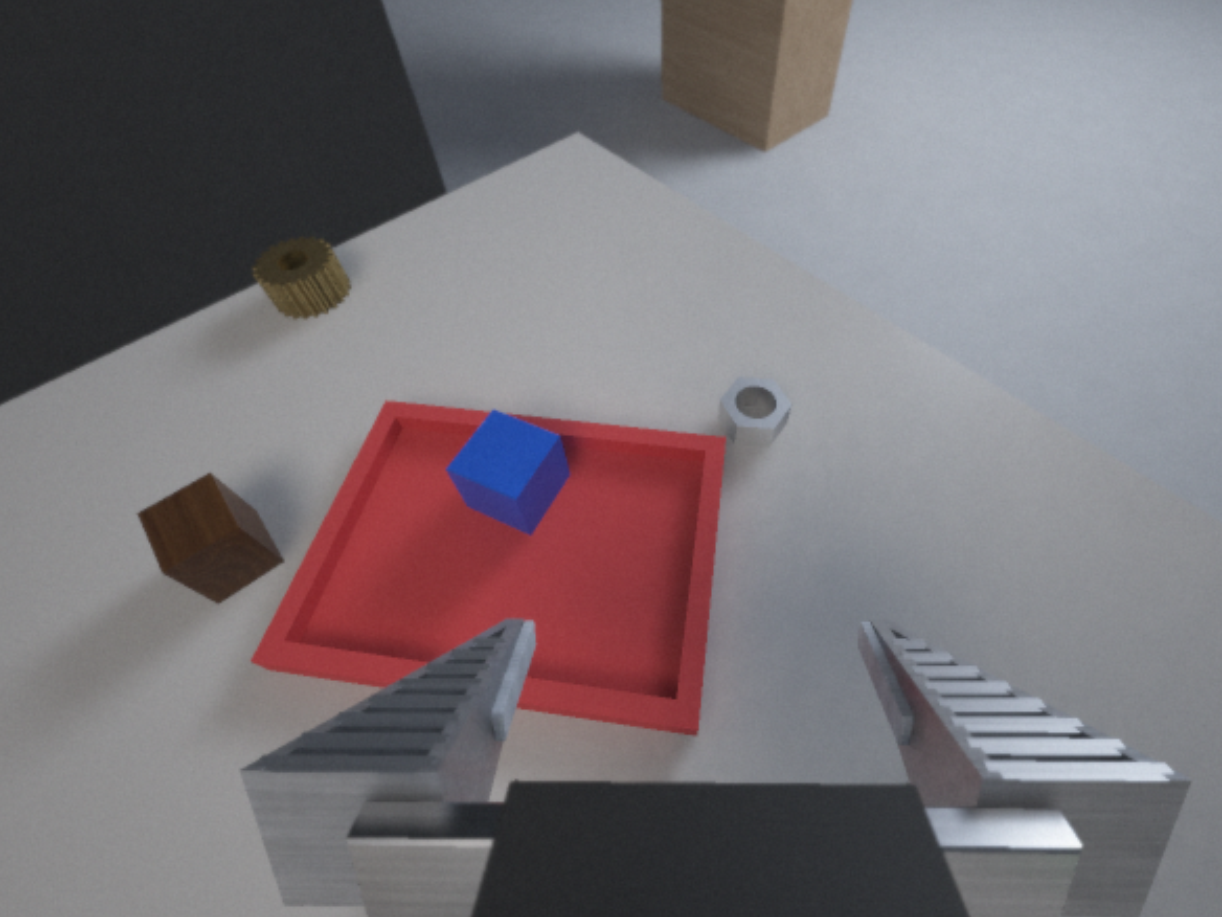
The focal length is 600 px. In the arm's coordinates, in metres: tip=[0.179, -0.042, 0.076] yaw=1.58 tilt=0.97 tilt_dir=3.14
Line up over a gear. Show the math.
Gear: pixel (304, 283)
Going straight down, the gripper lands at: (688, 701)
Gap right in the picture ≈ -0.178 m
Gap up in the picture ≈ 0.181 m
Picture right, in the arm's axes = (cos(yaw), sin(yaw)) = (cos(1.58), sin(1.58)) = (-0.009, 1.000)
Picture up, in the arm's axes = (-sin(yaw), cos(yaw)) = (-1.000, -0.009)
Move = gap right × picture right + gap up × picture up = -0.178 × (-0.009, 1.000) + 0.181 × (-1.000, -0.009) = (-0.179, -0.180) m
Target = tip + move = (0.179, -0.042) + (-0.179, -0.180) = (0.000, -0.222) m
Distance to move = √((-0.179)² + (-0.180)²) = 0.254 m
Lined up already (within 0.02 m)? 0.254 ≥ 0.02, so no
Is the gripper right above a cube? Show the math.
Cube: pixel (511, 472)
Going straight down, the gripper lands at: (688, 701)
Gap right in the picture ≈ -0.060 m
Gap up in the picture ≈ 0.070 m
Picture right, in the arm's axes = (cos(yaw), sin(yaw)) = (cos(1.58), sin(1.58)) = (-0.009, 1.000)
Picture up, in the arm's axes = (-sin(yaw), cos(yaw)) = (-1.000, -0.009)
Move = gap right × picture right + gap up × picture up = -0.060 × (-0.009, 1.000) + 0.070 × (-1.000, -0.009) = (-0.069, -0.061) m
Target = tip + move = (0.179, -0.042) + (-0.069, -0.061) = (0.110, -0.103) m
Distance to move = √((-0.069)² + (-0.061)²) = 0.092 m
Lined up (within 0.02 m)? 0.092 ≥ 0.02, so no
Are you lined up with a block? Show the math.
Block: pixel (210, 539)
Going straight down, the gripper lands at: (688, 701)
Gap right in the picture ≈ -0.157 m
Gap up in the picture ≈ 0.045 m
Picture right, in the arm's axes = (cos(yaw), sin(yaw)) = (cos(1.58), sin(1.58)) = (-0.009, 1.000)
Picture up, in the arm's axes = (-sin(yaw), cos(yaw)) = (-1.000, -0.009)
Move = gap right × picture right + gap up × picture up = -0.157 × (-0.009, 1.000) + 0.045 × (-1.000, -0.009) = (-0.044, -0.157) m
Target = tip + move = (0.179, -0.042) + (-0.044, -0.157) = (0.135, -0.199) m
Distance to move = √((-0.044)² + (-0.157)²) = 0.163 m
Lined up (within 0.02 m)? 0.163 ≥ 0.02, so no
